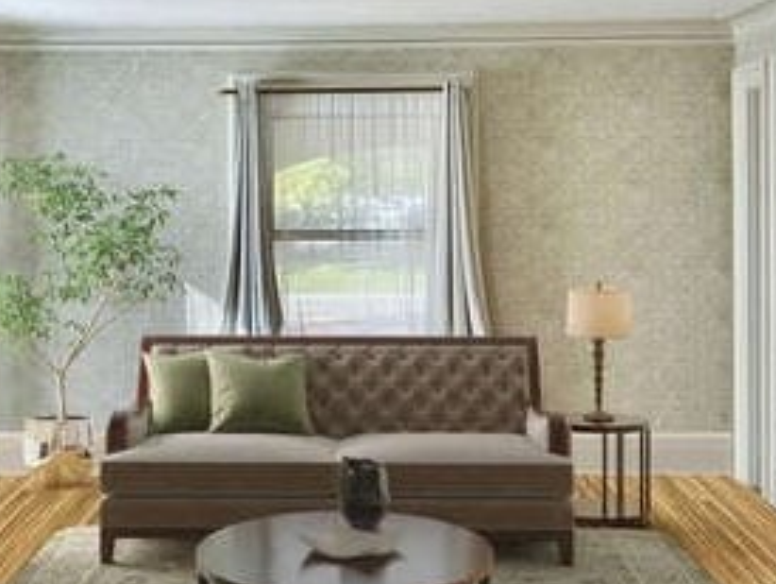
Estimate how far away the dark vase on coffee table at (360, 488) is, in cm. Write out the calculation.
Edge pixels: (363, 456), (363, 531)
True size ≈ 23.9 cm
Size in pixels = 531 − 456 = 75 px
Focal length ≈ 1400 px
Depth = focal length × true size ÷ size in pixels = 1400 × 23.9 ÷ 75 = 446.1 cm
